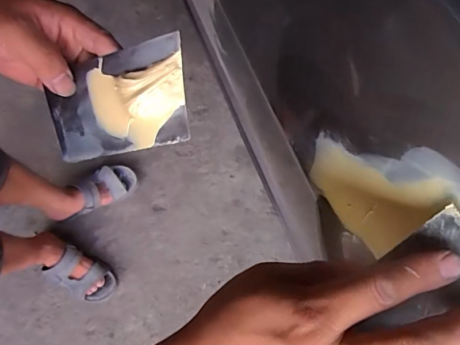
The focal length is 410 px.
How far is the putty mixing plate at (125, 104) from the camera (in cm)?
31.0
